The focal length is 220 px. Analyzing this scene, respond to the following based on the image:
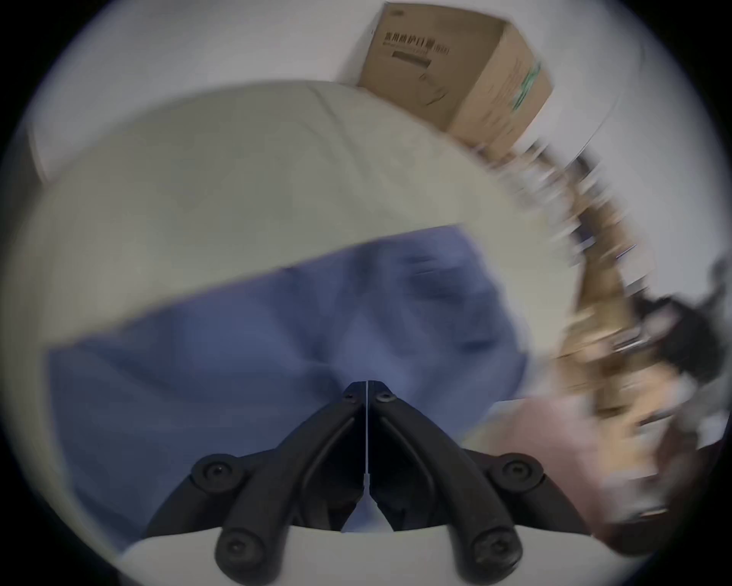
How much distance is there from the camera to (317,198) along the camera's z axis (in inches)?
8.27

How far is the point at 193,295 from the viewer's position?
0.125 metres

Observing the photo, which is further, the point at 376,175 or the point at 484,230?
the point at 484,230

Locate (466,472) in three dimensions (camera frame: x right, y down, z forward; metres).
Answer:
(0.027, 0.048, 0.042)

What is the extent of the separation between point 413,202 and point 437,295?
13.9 centimetres

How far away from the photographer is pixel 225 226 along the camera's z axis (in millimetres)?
160

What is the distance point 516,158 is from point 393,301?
1269 mm

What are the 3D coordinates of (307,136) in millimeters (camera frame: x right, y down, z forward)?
(-92, -247, 275)

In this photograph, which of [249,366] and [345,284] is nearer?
[249,366]

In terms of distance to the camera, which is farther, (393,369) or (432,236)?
(432,236)

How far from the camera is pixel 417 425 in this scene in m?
0.064

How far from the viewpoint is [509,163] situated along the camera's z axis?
52.0cm

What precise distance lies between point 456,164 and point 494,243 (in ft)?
0.835

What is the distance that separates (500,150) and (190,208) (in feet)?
3.679

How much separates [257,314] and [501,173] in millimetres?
770

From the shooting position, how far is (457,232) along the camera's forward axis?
27.0cm

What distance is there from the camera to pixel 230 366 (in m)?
0.117

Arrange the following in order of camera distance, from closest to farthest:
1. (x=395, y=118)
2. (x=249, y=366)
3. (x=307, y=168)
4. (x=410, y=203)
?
(x=249, y=366) → (x=307, y=168) → (x=410, y=203) → (x=395, y=118)

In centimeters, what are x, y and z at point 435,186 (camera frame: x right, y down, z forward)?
(11.3, -17.5, 31.6)

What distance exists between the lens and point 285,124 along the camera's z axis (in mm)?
284

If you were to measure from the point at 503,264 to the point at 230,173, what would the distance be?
1.277 ft

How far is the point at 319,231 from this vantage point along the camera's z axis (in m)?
0.191

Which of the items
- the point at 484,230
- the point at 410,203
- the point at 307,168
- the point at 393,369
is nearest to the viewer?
the point at 393,369
